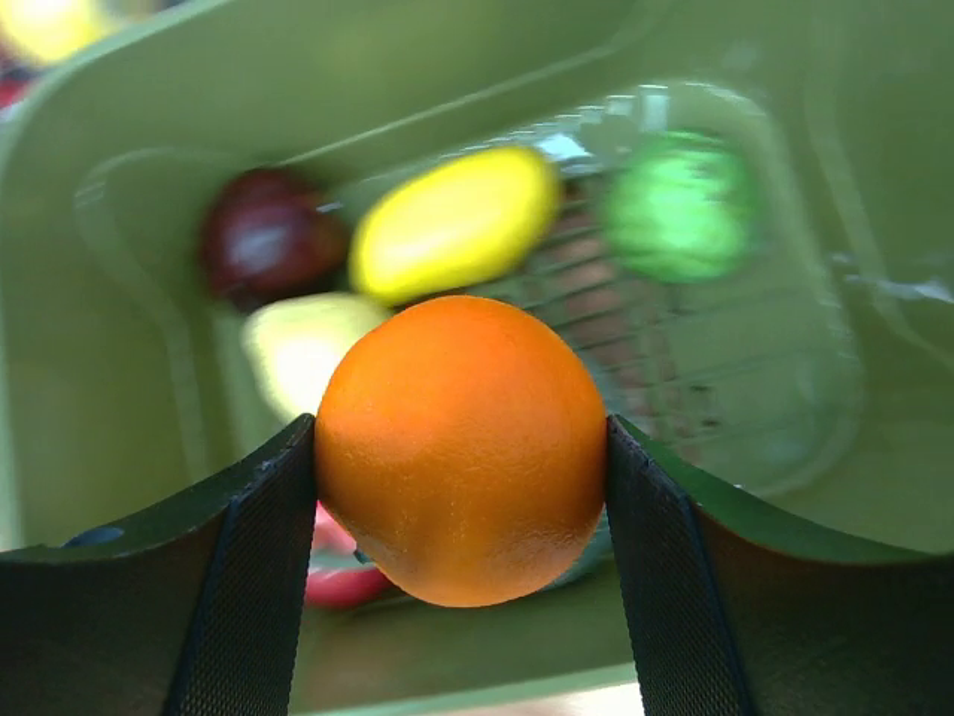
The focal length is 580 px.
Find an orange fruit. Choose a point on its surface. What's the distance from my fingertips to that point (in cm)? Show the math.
Where the fingertips would meet: pixel (466, 434), depth ~ 14.9 cm
Orange fruit: pixel (462, 424), depth ~ 11.8 cm
Forward = object depth - fingertip depth = 11.8 - 14.9 = -3.1 cm
Right of the fingertips ~ 0.0 cm
Down from the fingertips ~ -0.6 cm
Distance = sqrt(forward**2 + right**2 + down**2) = sqrt((-3.1)**2 + 0.0**2 + (-0.6)**2) = 3.2 cm
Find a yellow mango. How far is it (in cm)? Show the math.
Position in the image: (455, 227)
Edge pixels: (351, 253), (559, 194)
Apparent size = sqrt((559 - 351)**2 + (253 - 194)**2) = 216 px
Actual size ~ 11.7 cm
Distance from the camera = focal length * actual size / apparent size = 580 * 11.7 / 216 = 31.4 cm
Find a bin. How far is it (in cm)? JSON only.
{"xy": [796, 376], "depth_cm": 30.3}
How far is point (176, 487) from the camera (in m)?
0.300
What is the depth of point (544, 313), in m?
0.329
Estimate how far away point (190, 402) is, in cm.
32.2
